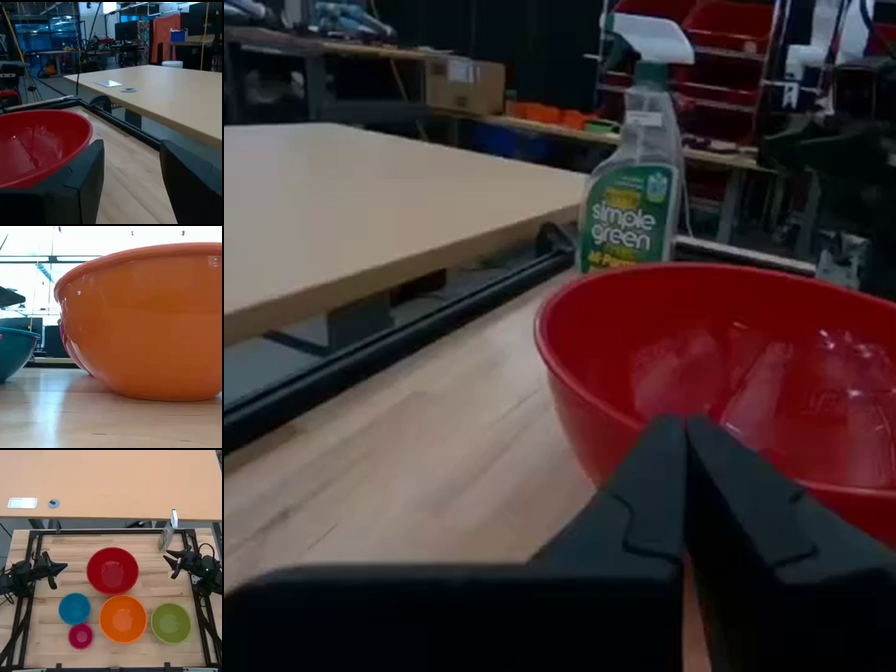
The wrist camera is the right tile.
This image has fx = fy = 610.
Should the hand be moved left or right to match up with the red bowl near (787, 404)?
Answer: right
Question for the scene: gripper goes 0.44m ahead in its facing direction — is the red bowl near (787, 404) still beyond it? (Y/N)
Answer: N
